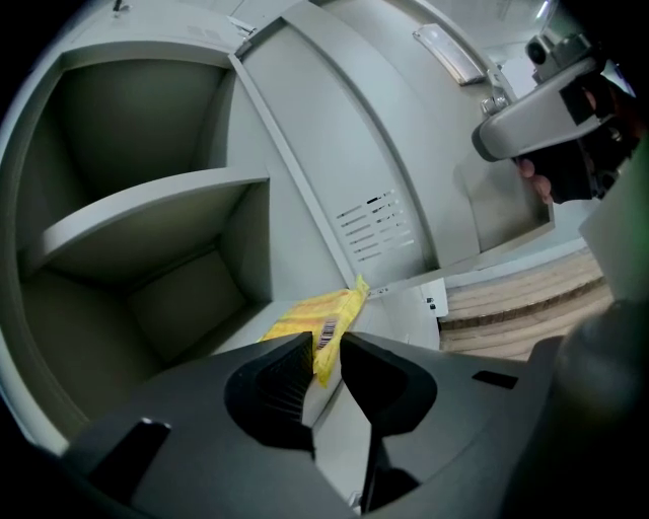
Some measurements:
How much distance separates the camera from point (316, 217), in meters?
0.150 m.
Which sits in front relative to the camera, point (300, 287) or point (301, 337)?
Point (301, 337).
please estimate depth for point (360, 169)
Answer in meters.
0.133 m.
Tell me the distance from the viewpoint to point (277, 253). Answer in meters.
0.249 m.
